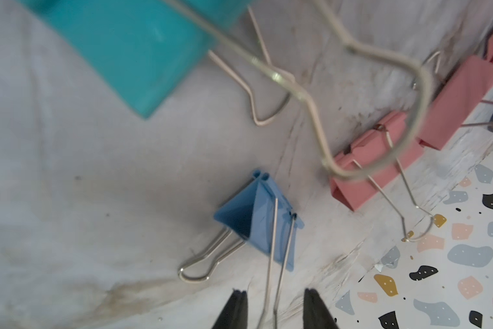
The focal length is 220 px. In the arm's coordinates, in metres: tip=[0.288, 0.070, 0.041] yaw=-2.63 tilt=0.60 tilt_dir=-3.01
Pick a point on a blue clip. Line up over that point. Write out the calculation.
Blue clip: pixel (259, 218)
Spot straight below the gripper: (246, 245)
Offset right in the picture: about 0.002 m
Offset up in the picture: about 0.032 m
Picture right, in the arm's axes = (cos(yaw), sin(yaw)) = (cos(-2.63), sin(-2.63)) = (-0.872, -0.490)
Picture up, in the arm's axes = (-sin(yaw), cos(yaw)) = (0.490, -0.872)
Move = offset right * picture right + offset up * picture up = 0.002 * (-0.872, -0.490) + 0.032 * (0.490, -0.872) = (0.014, -0.029) m
Goal = tip + move = (0.288, 0.070) + (0.014, -0.029) = (0.302, 0.041) m
Distance to move = sqrt(0.014^2 + (-0.029)^2) = 0.032 m
Lined up already (within 0.02 m)? 0.032 >= 0.02, so no
